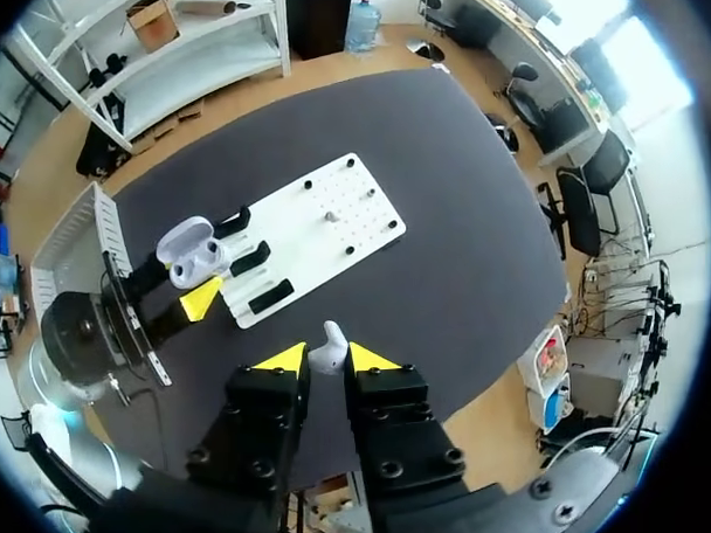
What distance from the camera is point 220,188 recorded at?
349 mm

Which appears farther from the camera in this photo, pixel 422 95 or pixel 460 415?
pixel 460 415

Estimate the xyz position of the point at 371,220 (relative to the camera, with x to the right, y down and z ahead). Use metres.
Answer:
(0.025, -0.071, 0.378)

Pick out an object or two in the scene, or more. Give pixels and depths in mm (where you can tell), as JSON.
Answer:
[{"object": "case", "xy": [192, 251], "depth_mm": 151}, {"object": "small white earbud", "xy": [329, 344]}]

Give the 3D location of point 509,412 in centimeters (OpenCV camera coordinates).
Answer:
(104.4, 97.0, 119.7)

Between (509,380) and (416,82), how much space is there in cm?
160.2

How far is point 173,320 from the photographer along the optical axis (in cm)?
15.4

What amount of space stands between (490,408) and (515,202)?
133.8 centimetres

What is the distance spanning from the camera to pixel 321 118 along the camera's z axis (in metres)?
0.390

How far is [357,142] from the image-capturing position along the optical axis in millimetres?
396

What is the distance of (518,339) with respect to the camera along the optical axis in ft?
1.357

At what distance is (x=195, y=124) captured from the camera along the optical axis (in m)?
1.063

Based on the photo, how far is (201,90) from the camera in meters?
0.942

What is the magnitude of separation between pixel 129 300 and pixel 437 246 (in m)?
0.423

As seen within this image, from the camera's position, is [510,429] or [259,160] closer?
[259,160]

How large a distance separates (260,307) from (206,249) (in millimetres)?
177

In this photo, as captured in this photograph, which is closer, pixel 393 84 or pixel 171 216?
pixel 171 216

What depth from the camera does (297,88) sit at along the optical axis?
3.904 feet
